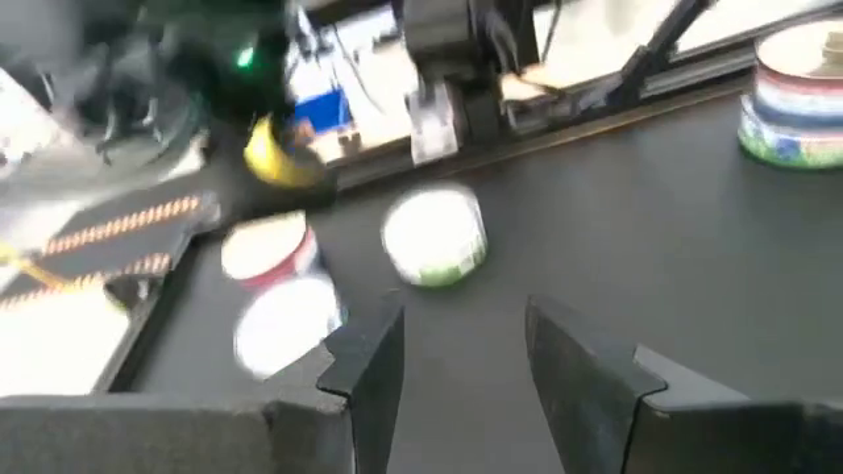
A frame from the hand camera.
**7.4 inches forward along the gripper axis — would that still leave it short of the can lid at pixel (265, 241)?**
yes

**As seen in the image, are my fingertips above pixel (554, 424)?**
yes

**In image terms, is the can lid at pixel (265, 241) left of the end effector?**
yes

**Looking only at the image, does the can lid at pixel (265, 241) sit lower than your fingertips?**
no

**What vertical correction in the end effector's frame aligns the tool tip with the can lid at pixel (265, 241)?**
2.9 inches down

